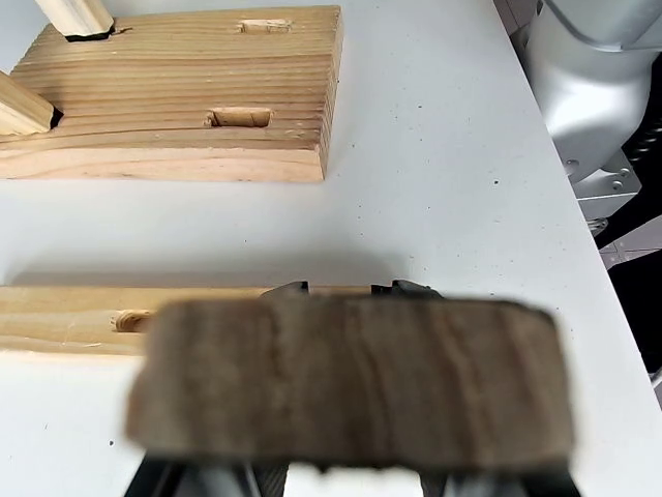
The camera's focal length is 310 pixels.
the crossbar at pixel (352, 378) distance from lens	7.2 centimeters
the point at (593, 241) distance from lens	16.3 centimeters
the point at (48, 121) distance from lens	19.0 centimeters
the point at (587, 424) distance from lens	13.0 centimeters
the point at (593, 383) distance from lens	13.6 centimeters
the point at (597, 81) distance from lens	19.7 centimeters
